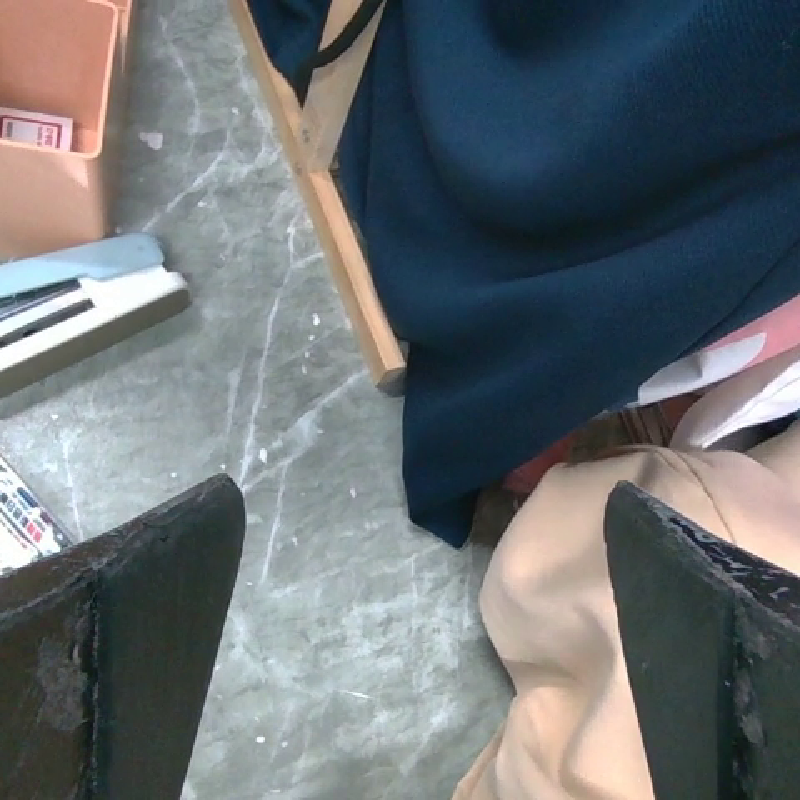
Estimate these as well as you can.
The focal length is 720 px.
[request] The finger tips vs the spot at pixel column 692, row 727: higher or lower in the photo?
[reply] The finger tips are higher in the photo.
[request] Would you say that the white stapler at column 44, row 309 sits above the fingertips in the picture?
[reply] Yes.
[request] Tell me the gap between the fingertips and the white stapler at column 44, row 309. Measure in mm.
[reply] Around 255 mm to the white stapler at column 44, row 309.
